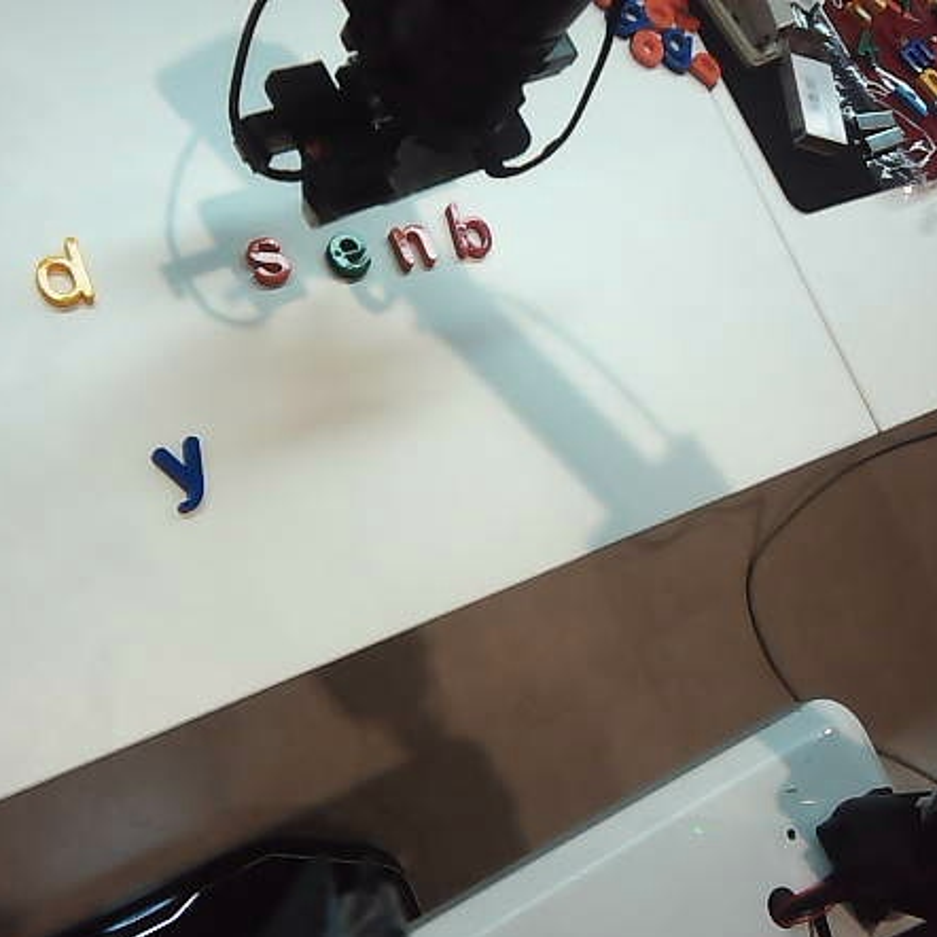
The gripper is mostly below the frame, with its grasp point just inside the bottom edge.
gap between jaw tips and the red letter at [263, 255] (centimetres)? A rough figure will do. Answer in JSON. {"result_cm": 44}
